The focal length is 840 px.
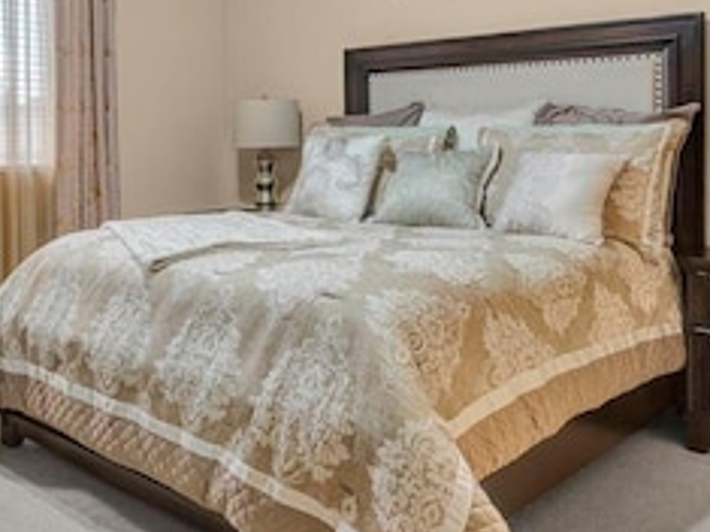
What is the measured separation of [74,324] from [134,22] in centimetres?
252

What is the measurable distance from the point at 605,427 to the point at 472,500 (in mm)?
1298

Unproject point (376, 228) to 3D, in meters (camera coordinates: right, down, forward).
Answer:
(0.05, -0.16, 3.31)

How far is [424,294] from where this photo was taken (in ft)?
7.18

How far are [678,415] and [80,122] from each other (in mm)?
2851

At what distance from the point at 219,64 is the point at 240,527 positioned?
11.6ft

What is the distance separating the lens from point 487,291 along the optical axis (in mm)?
2366

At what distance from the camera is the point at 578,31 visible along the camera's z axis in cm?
383

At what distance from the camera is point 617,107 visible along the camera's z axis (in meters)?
3.79

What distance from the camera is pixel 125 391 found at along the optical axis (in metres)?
2.36

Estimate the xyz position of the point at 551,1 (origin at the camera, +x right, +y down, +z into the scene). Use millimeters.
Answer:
(836, -1197, 3950)

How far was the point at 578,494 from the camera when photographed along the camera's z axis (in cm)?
288

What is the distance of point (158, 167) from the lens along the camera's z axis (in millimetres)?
4752

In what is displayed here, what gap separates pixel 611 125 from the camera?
347cm

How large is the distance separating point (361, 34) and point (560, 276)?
2.28 meters

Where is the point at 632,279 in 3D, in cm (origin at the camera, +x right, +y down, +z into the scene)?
(85, 2, 306)

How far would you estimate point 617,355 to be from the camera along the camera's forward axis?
9.50 feet

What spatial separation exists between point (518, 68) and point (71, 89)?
83.8 inches
